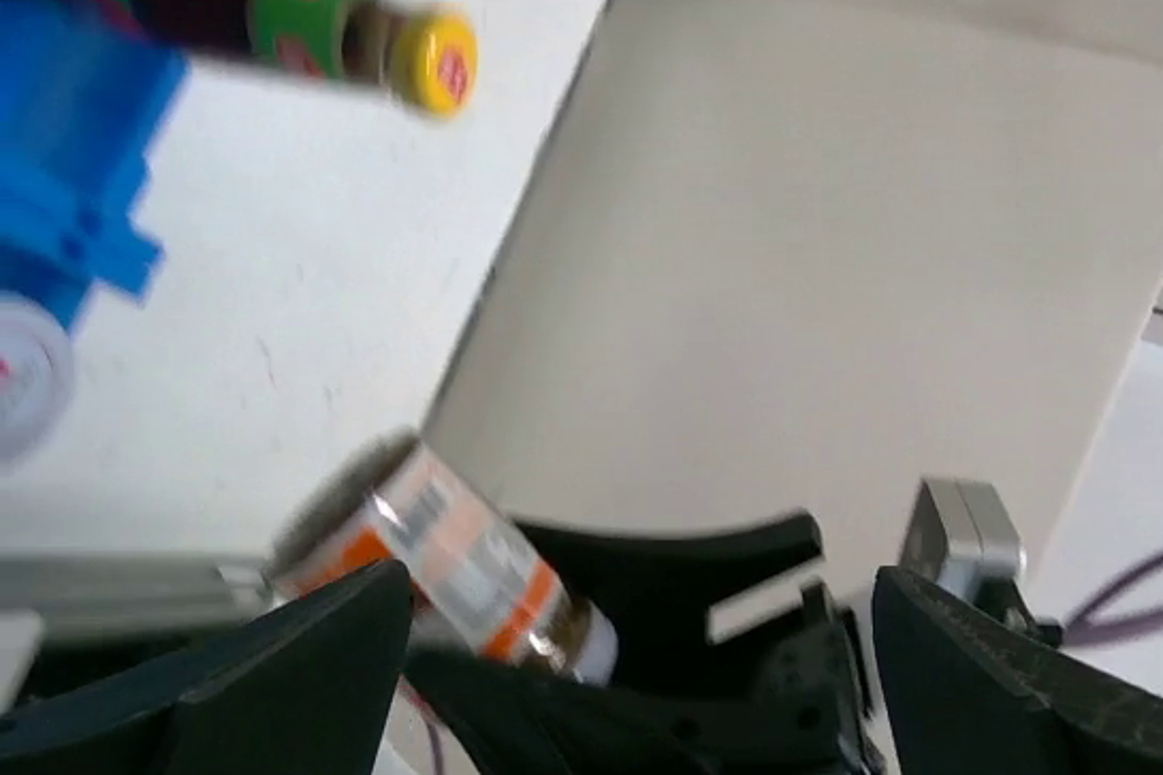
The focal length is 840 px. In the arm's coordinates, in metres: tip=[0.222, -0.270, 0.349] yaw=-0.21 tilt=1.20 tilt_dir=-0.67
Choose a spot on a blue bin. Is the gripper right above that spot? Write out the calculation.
Blue bin: pixel (88, 90)
Going straight down, the gripper lands: left of the image
Error right in the image ≈ 0.108 m
Error up in the image ≈ -0.125 m
Image right, in the arm's axes = (cos(yaw), sin(yaw)) = (cos(-0.21), sin(-0.21)) = (0.978, -0.208)
Image up, in the arm's axes = (-sin(yaw), cos(yaw)) = (0.208, 0.978)
Move = error right × image right + error up × image up = 0.108 × (0.978, -0.208) + (-0.125) × (0.208, 0.978) = (0.080, -0.145) m
Goal = tip + move = (0.222, -0.270) + (0.080, -0.145) = (0.302, -0.415) m
Distance to move = √(0.080² + (-0.145)²) = 0.166 m
Lined up (within 0.02 m)? 0.166 ≥ 0.02, so no
